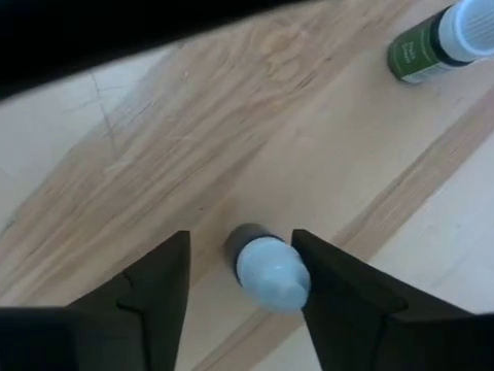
Prompt: What's the sideways correction so the jaws line up with the tiny white-capped bottle at pixel (271, 270)?
Response: Right 0.2 in

